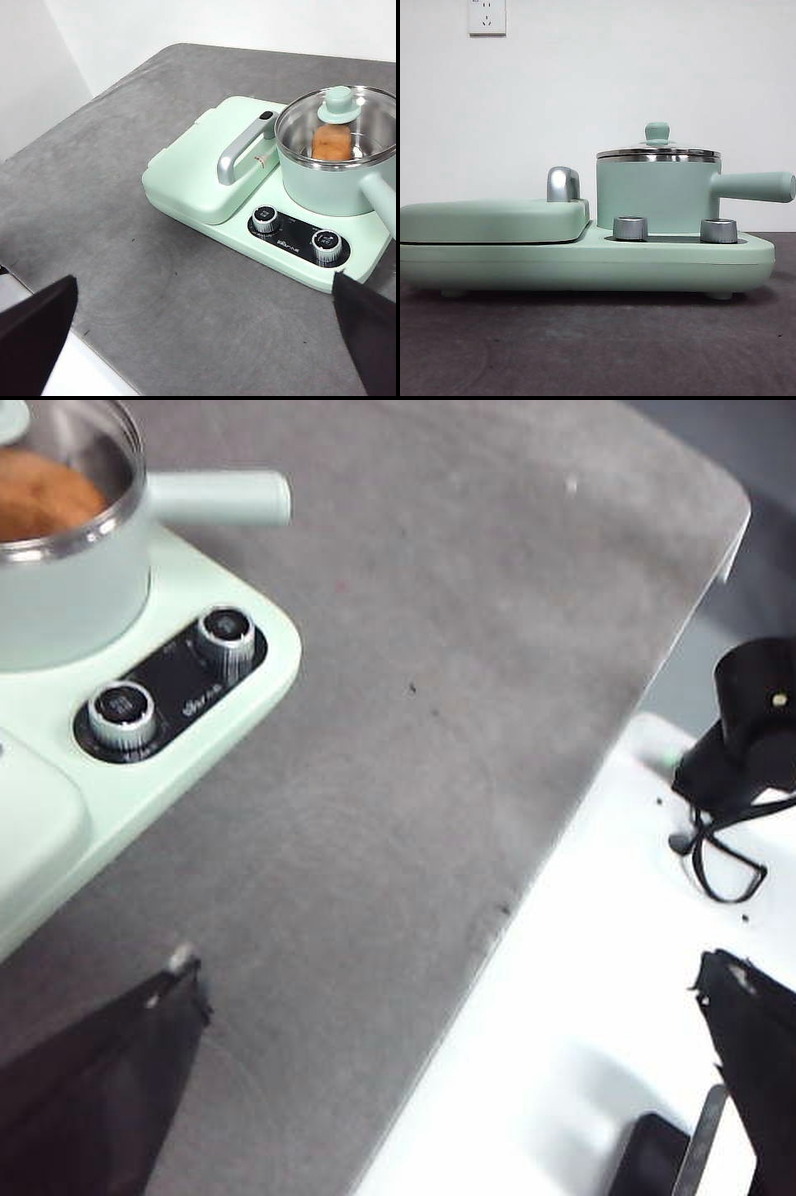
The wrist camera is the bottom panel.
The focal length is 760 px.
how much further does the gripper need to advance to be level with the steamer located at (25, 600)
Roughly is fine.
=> Counting only the direction the gripper points, the steamer located at (25, 600) is ahead of the jaw tips by 29 cm.
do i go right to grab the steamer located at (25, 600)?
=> No.
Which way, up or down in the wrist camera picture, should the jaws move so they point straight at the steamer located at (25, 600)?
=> Judging by the wrist camera, the tool tip reaches alignment with the steamer located at (25, 600) by moving up.
